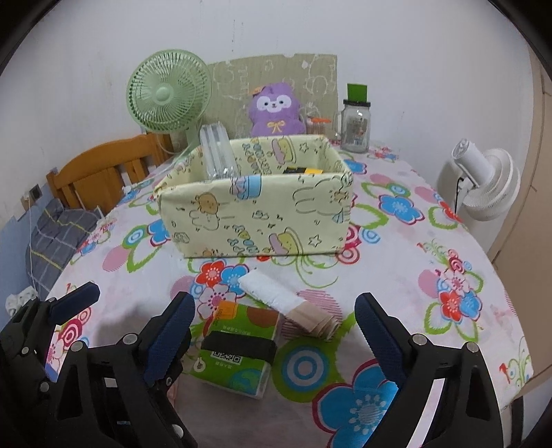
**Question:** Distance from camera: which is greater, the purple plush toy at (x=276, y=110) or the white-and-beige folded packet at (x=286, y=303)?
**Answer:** the purple plush toy

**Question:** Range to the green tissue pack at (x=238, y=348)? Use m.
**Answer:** 0.137 m

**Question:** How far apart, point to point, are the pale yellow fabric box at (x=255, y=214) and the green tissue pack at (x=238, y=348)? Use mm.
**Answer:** 118 mm

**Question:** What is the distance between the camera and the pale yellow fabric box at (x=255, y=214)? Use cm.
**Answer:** 19.7 cm

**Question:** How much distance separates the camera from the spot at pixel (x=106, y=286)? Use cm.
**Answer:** 21.7 cm

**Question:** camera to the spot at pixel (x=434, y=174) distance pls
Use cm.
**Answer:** 62.2 cm

